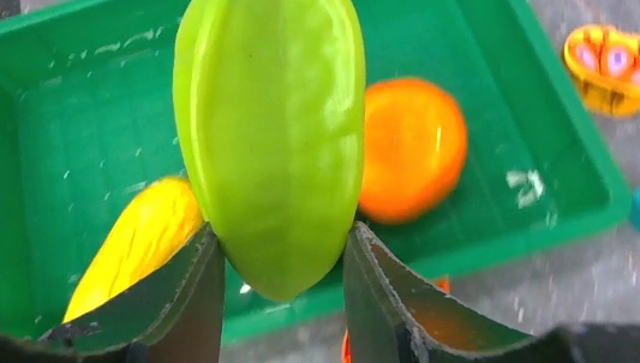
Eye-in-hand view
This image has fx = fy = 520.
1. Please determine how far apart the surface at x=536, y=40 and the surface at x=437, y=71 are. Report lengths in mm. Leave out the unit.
76
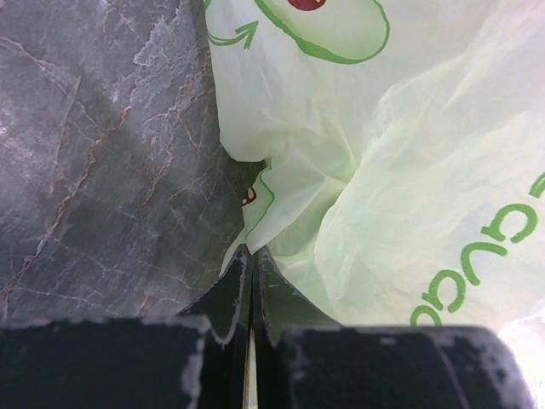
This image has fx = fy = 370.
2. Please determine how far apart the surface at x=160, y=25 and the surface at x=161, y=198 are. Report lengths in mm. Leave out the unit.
62
